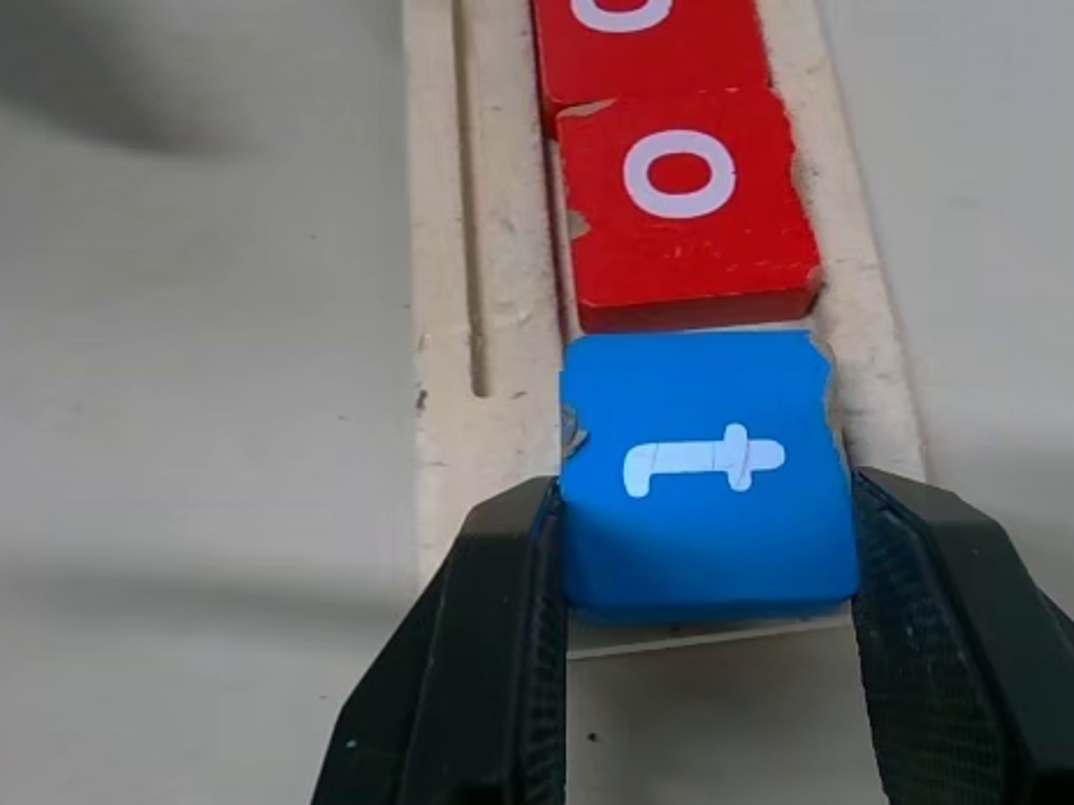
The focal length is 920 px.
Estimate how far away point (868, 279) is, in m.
0.116
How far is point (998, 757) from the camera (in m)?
0.060
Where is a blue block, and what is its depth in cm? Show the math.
Pixel: (704, 467)
Edge pixels: (562, 481), (847, 473)
Size in pixels = sqrt((847 - 562)^2 + (481 - 473)^2) = 285 px
Physical size: about 2.9 cm
Distance from the camera = focal length * physical size / size in pixels = 920 * 2.9 / 285 = 9.4 cm
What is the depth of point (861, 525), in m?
0.088
